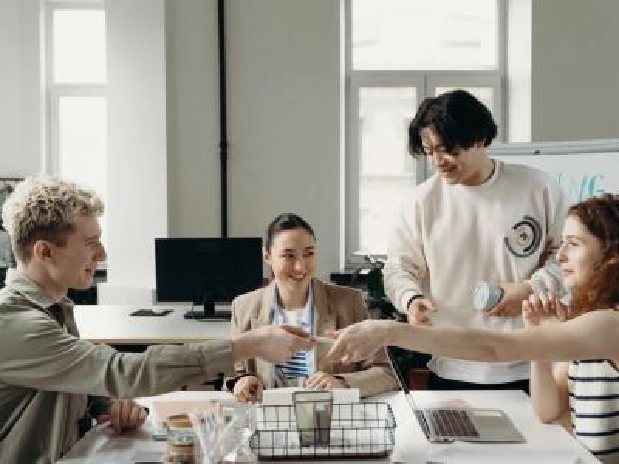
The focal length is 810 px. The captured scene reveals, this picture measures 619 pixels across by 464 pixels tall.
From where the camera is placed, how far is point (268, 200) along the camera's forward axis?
5.63 m

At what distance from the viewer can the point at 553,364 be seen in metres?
2.20

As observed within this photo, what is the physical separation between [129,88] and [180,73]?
0.37 meters

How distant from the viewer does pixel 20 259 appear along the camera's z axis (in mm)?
1941

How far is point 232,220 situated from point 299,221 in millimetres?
2819

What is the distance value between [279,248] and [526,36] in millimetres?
3462

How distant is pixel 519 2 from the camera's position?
567 centimetres

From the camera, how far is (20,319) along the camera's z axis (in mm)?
1813

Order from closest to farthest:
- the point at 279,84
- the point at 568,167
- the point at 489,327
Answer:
1. the point at 489,327
2. the point at 568,167
3. the point at 279,84

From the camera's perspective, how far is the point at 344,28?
5866mm

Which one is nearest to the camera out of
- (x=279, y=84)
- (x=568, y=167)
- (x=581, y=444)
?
(x=581, y=444)

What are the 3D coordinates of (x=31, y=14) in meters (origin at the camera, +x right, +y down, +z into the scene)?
(-2.09, -1.64, 6.09)

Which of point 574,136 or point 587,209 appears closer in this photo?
point 587,209

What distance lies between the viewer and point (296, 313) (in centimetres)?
274

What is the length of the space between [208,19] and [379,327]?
4.16 meters

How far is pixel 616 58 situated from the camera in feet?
17.9

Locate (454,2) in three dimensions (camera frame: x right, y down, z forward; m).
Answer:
(1.07, -1.70, 5.99)

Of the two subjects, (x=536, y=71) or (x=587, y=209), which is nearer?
(x=587, y=209)

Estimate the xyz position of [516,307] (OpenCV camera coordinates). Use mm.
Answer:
(593, 215, 2315)

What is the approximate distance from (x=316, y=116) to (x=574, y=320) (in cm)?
392

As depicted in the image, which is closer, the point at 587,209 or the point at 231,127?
the point at 587,209

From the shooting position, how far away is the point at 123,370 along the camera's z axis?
175cm

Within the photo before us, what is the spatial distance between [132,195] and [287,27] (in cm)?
156
